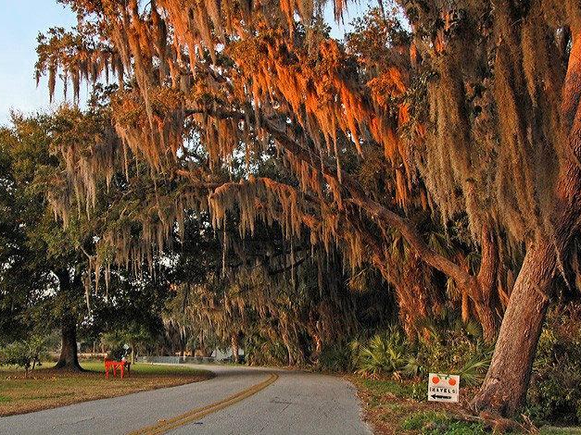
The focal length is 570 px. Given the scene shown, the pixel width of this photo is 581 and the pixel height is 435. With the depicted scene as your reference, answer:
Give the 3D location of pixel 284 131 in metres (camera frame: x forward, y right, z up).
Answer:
(15.59, -0.15, 2.36)

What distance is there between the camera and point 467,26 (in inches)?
337

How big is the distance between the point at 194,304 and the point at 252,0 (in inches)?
1109

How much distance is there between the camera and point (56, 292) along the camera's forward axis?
74.4ft

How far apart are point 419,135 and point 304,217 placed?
658cm

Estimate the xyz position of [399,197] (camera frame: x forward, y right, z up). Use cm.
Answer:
(1538, 297, 54)

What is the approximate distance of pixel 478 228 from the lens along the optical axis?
11.3 metres

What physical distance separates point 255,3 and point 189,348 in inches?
2206

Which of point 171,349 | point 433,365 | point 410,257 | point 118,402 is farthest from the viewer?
point 171,349

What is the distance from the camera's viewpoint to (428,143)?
932 centimetres

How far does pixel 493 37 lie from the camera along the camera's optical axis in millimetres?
8714

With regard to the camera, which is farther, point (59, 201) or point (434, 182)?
point (59, 201)

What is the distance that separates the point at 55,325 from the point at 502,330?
18.3m

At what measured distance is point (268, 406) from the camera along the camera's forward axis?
9.66m

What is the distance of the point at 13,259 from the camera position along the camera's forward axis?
21.7 meters

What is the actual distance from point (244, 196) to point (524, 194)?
9.39 meters

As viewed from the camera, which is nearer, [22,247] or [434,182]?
[434,182]

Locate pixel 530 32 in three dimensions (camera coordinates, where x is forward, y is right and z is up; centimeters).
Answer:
(763, 324, 249)

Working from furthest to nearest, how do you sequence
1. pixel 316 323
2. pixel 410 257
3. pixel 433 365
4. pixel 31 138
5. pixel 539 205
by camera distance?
1. pixel 316 323
2. pixel 31 138
3. pixel 410 257
4. pixel 433 365
5. pixel 539 205

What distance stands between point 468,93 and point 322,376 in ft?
45.8

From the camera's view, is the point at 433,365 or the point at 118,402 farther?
the point at 433,365

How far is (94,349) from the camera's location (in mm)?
76736

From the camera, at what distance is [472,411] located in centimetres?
803
